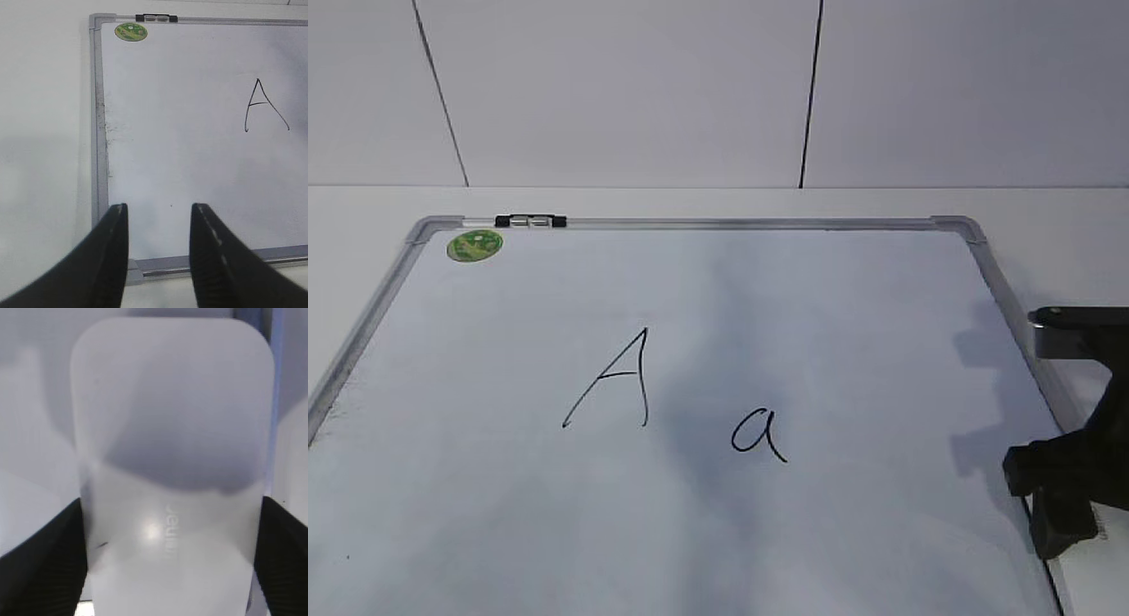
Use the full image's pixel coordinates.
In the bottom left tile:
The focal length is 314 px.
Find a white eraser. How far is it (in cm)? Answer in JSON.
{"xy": [171, 436], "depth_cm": 9.6}
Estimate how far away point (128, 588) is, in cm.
11.7
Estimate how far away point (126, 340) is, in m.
0.088
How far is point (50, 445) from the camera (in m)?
0.133
